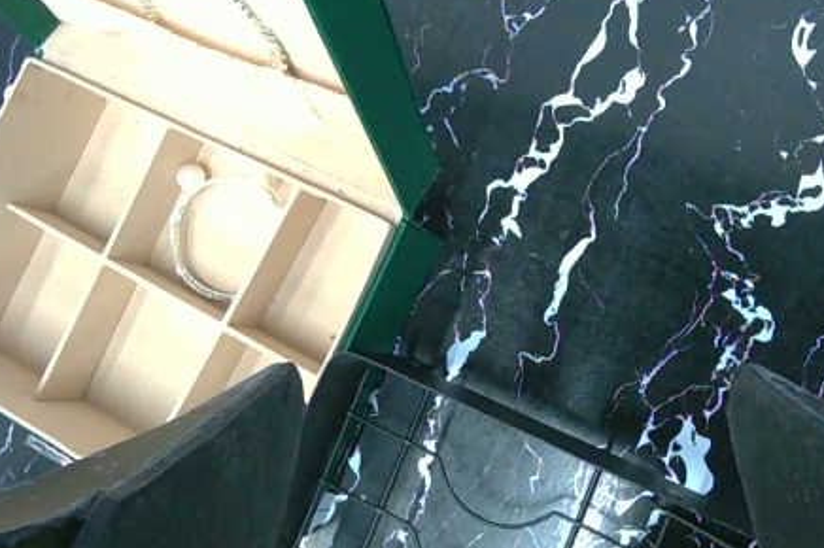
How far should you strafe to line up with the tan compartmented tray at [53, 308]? left: 10.5 in
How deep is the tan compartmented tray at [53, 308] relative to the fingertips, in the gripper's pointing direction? approximately 7.1 in
